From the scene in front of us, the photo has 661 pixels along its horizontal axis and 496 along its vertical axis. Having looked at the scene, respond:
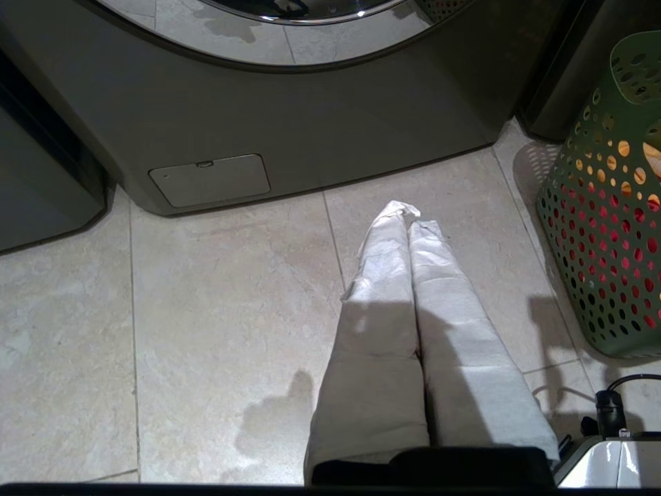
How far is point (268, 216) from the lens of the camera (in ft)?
2.561

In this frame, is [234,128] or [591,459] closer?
[591,459]

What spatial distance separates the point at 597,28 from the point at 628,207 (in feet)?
0.908

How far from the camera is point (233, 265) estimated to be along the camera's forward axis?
2.450 feet

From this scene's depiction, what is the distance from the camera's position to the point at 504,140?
0.833m

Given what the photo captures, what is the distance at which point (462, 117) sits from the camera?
70.1 cm

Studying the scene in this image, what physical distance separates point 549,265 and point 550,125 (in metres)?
0.262

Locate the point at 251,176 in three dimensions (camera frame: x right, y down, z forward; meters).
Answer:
(-0.120, -0.110, 0.701)

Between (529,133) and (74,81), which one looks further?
(529,133)

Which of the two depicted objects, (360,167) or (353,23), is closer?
(353,23)

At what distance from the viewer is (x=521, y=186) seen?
2.597 ft

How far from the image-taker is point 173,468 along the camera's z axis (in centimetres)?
62.6

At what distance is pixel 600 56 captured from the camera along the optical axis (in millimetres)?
648

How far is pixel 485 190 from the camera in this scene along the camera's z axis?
79.1cm

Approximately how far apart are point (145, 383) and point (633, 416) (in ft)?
2.364

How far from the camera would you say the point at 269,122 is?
603mm

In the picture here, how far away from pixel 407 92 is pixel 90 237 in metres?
0.562

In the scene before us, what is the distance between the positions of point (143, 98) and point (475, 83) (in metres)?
0.442

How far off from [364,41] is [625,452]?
1.648ft

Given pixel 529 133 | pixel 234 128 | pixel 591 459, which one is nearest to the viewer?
pixel 591 459

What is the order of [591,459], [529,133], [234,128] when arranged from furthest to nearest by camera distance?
[529,133] > [234,128] > [591,459]

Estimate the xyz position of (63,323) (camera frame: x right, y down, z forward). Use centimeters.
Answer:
(-40.8, 11.7, 71.7)

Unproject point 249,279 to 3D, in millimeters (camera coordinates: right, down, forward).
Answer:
(-130, 51, 736)
